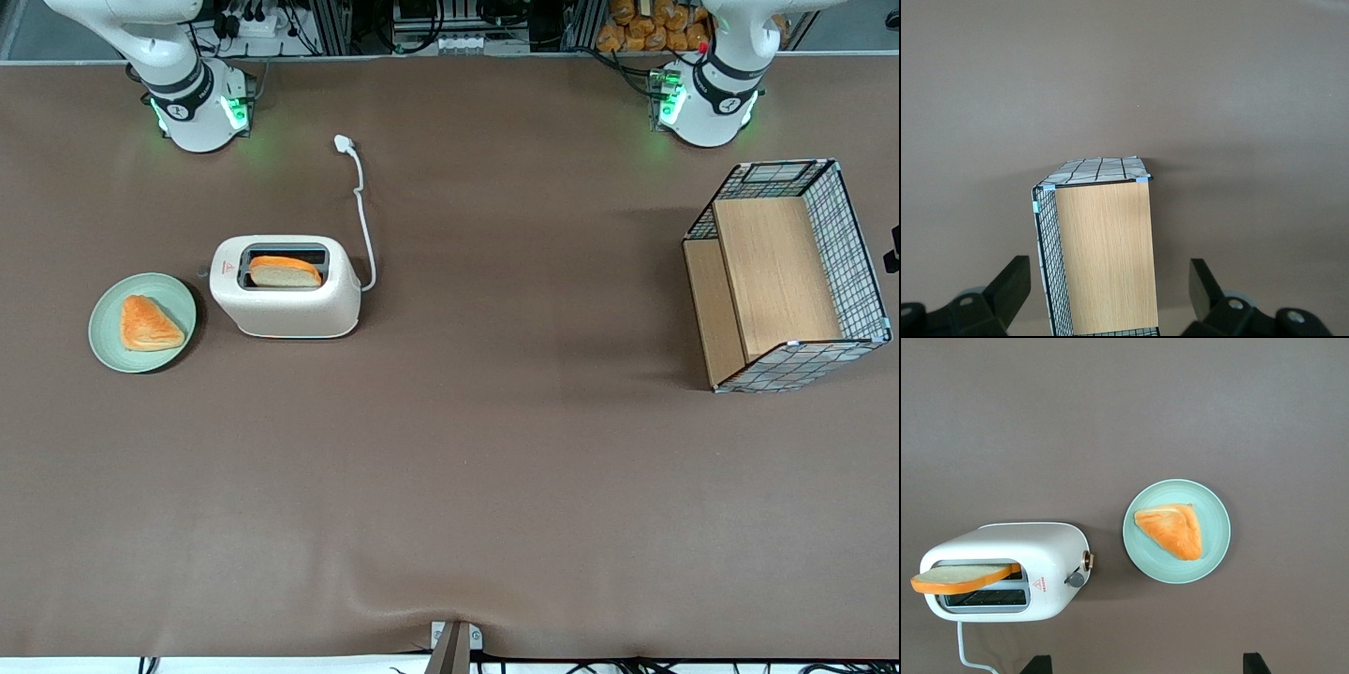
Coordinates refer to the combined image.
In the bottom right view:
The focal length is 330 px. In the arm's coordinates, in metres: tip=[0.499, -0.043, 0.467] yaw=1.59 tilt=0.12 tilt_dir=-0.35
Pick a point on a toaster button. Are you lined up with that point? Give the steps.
Toaster button: pixel (1075, 580)
Where the gripper would land: (1177, 510)
Error right in the picture ≈ -0.156 m
Error up in the picture ≈ -0.087 m
Picture right, in the arm's axes = (cos(yaw), sin(yaw)) = (cos(1.59), sin(1.59)) = (-0.019, 1.000)
Picture up, in the arm's axes = (-sin(yaw), cos(yaw)) = (-1.000, -0.019)
Move = error right * picture right + error up * picture up = -0.156 * (-0.019, 1.000) + (-0.087) * (-1.000, -0.019) = (0.090, -0.154) m
Goal = tip + move = (0.499, -0.043) + (0.090, -0.154) = (0.589, -0.197) m
Distance to move = sqrt(0.090^2 + (-0.154)^2) = 0.178 m
Lined up (within 0.02 m)? 0.178 >= 0.02, so no
